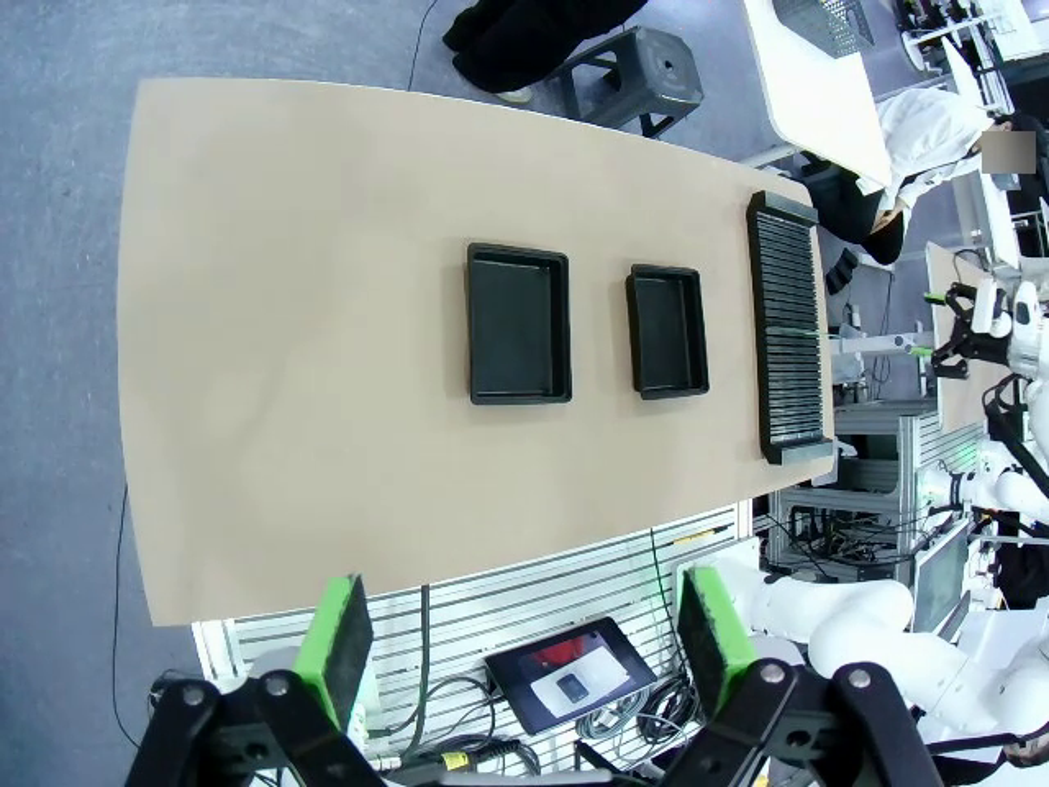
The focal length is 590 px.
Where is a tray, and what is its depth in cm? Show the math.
Pixel: (515, 286)
Endpoints: (469, 324), (568, 322)
Apparent size = √((568 − 469)² + (324 − 322)²) = 99 px
Actual size ≈ 12.6 cm
Distance = focal length × actual size ÷ apparent size = 590 × 12.6 ÷ 99 = 75.1 cm
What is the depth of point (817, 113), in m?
1.150
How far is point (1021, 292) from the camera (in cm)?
59.3
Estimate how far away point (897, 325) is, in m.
3.226
